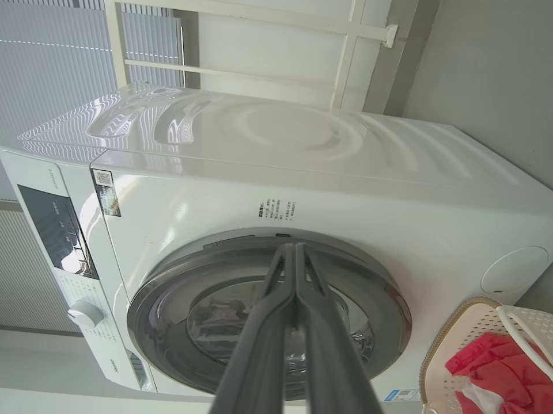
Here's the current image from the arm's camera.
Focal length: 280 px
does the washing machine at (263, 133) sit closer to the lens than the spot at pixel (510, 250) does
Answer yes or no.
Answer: No
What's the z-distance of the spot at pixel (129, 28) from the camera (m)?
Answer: The depth is 1.096 metres.
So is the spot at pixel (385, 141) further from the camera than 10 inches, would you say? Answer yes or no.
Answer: Yes
